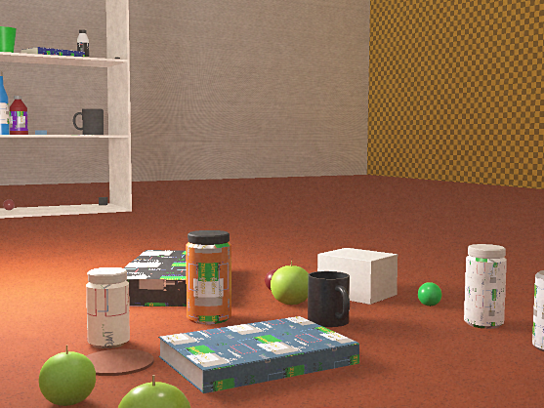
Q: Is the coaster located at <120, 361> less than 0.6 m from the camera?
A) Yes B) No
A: B)
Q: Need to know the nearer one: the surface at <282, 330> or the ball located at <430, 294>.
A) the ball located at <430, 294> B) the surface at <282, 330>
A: B)
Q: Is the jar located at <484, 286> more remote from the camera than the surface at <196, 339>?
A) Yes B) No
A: A)
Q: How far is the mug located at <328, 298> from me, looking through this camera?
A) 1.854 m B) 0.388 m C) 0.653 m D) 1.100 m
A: D)
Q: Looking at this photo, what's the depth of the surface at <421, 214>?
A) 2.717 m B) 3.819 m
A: A)
